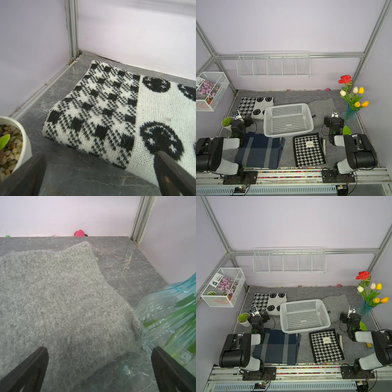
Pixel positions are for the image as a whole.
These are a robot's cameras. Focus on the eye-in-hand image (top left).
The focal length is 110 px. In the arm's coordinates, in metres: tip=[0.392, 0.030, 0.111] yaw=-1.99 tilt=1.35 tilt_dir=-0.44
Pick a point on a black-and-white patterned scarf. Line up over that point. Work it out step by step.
Black-and-white patterned scarf: pixel (109, 107)
Spot straight below the gripper: (91, 190)
Offset right in the image ~ 0.027 m
Offset up in the image ~ 0.103 m
Image right, in the arm's axes = (cos(yaw), sin(yaw)) = (cos(-1.99), sin(-1.99)) = (-0.407, -0.913)
Image up, in the arm's axes = (-sin(yaw), cos(yaw)) = (0.913, -0.407)
Move = offset right * image right + offset up * image up = 0.027 * (-0.407, -0.913) + 0.103 * (0.913, -0.407) = (0.083, -0.067) m
Target = tip + move = (0.392, 0.030) + (0.083, -0.067) = (0.475, -0.037) m
Length of the move = sqrt(0.083**2 + (-0.067)**2) = 0.107 m
Lined up before moving (within 0.02 m)? 0.107 >= 0.02, so no
